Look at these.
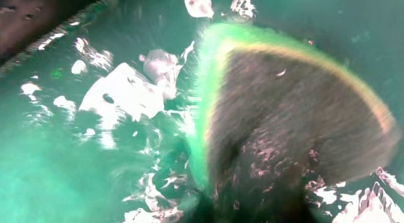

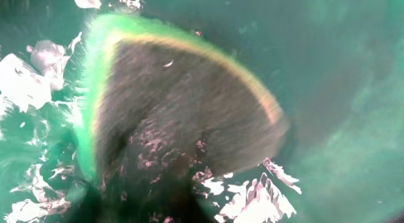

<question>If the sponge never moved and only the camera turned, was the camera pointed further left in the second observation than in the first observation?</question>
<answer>no</answer>
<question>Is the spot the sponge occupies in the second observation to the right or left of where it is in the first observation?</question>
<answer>left</answer>
